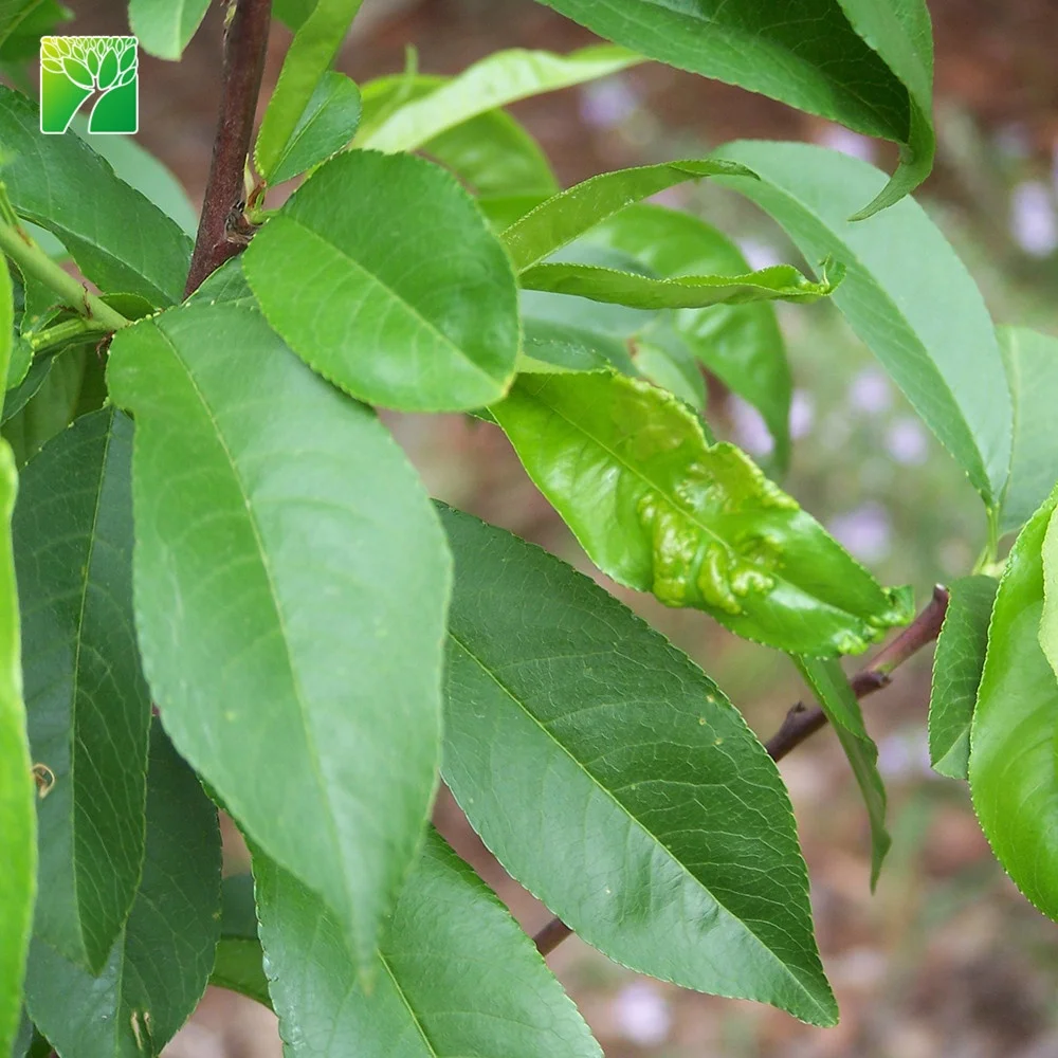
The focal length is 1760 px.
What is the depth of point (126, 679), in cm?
19.6
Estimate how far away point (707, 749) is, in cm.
21.3
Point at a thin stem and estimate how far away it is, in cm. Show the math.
Location: (816, 717)
Endpoints: (536, 949), (946, 606)
Apparent size = sqrt((946 - 536)^2 + (949 - 606)^2) = 535 px
Physical size: about 7.5 cm
Distance = focal length * physical size / apparent size = 1760 * 7.5 / 535 = 24.7 cm
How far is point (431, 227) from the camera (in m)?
0.181
